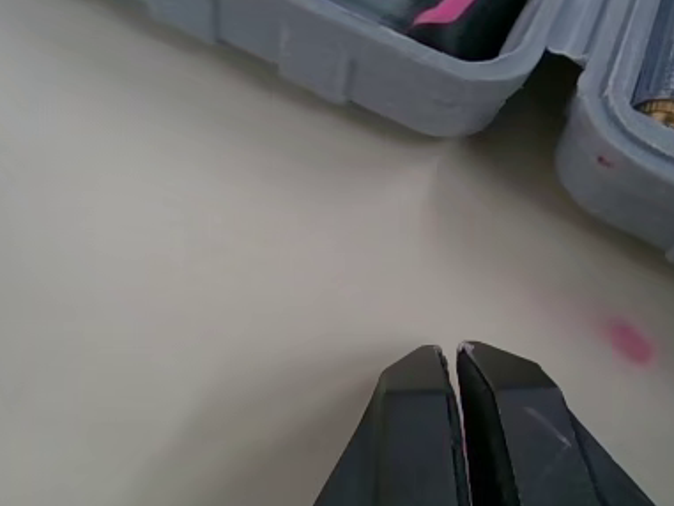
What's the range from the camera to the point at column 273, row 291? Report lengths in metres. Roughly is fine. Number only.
0.10
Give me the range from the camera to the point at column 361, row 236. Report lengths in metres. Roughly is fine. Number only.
0.11
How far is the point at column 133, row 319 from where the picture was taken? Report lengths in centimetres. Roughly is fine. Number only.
10
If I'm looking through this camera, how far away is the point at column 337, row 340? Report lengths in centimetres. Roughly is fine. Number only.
10
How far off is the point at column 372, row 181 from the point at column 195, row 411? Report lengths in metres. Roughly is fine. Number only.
0.05
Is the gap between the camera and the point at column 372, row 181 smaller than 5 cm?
No
